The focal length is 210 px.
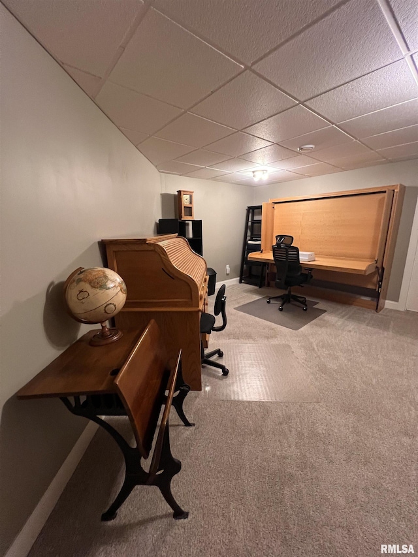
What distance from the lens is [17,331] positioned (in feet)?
2.91

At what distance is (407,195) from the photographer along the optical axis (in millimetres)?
3166

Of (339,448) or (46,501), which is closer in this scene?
(46,501)

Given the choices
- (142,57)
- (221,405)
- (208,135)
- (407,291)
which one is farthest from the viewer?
(407,291)

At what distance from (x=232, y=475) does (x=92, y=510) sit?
0.75 meters

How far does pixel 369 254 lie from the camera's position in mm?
3502

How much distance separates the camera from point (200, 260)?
2.52 meters

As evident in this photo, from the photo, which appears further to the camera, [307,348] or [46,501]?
[307,348]

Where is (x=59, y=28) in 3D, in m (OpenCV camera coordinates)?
(-0.68, -1.14, 0.95)

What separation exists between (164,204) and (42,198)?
9.44 ft

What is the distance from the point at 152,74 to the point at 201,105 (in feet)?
1.51

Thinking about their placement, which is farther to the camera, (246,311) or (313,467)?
(246,311)

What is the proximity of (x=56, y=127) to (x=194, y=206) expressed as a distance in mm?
3193

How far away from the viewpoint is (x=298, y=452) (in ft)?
4.39

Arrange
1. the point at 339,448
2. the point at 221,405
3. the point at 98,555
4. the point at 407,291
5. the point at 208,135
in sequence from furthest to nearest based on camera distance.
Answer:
the point at 407,291 > the point at 208,135 > the point at 221,405 > the point at 339,448 > the point at 98,555

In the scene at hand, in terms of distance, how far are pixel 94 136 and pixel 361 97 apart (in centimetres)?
198

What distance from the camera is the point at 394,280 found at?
137 inches

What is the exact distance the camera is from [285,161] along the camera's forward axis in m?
3.05

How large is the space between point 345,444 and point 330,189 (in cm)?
399

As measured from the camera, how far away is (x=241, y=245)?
5246mm

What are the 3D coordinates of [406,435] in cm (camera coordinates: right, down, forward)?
(136, 108, 144)

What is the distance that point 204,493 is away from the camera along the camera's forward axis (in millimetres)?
1130

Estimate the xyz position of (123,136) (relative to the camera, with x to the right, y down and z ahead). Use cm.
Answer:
(-85, -140, 206)
